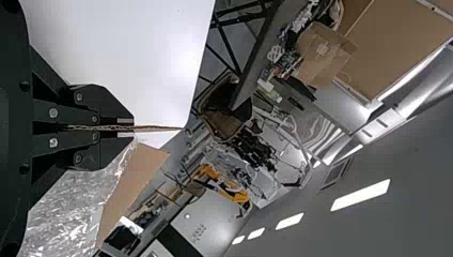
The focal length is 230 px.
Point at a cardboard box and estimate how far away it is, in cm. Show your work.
Location: (326, 49)
Opposite edges: (300, 80), (336, 33)
Apparent size = √((336 − 300)² + (80 − 33)²) = 59 px
Real size ≈ 37.3 cm
Depth = focal length × real size / apparent size = 230 × 37.3 / 59 = 145.4 cm
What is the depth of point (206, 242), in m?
9.363
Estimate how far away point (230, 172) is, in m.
4.237
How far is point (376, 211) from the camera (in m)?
3.039
